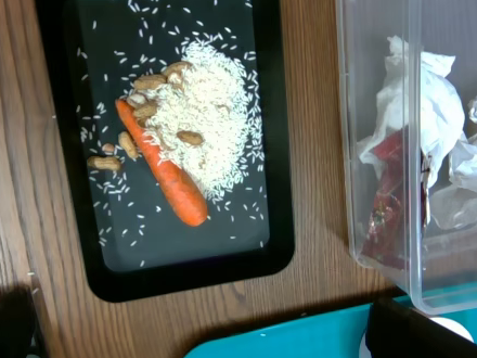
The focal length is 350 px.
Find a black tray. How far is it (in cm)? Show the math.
Pixel: (182, 257)
Endpoints: (63, 147), (286, 131)
Apparent size = sqrt((286 - 63)**2 + (147 - 131)**2) = 224 px
Physical size ~ 20.5 cm
Distance = focal length * physical size / apparent size = 350 * 20.5 / 224 = 32.0 cm
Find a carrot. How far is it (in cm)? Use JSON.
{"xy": [184, 197], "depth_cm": 31.2}
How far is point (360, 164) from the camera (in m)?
0.345
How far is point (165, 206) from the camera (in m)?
0.332
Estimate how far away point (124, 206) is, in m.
0.325
